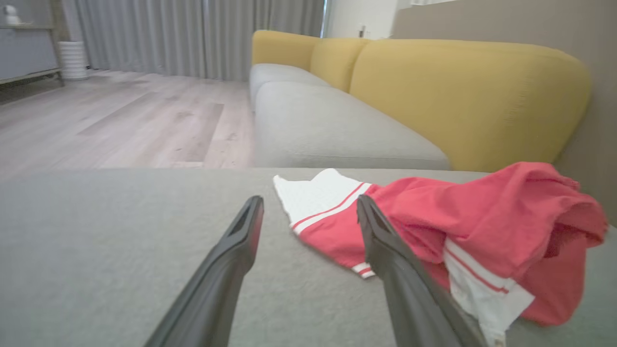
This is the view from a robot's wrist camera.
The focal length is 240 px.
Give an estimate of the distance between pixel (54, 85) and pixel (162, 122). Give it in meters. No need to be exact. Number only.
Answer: 1.5
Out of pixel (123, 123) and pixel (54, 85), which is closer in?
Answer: pixel (123, 123)
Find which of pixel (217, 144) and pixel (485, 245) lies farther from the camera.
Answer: pixel (217, 144)
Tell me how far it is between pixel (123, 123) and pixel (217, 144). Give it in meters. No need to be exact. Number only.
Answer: 0.7
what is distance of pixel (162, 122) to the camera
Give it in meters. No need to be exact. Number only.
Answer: 1.6
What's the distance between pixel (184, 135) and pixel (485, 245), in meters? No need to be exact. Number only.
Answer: 1.6
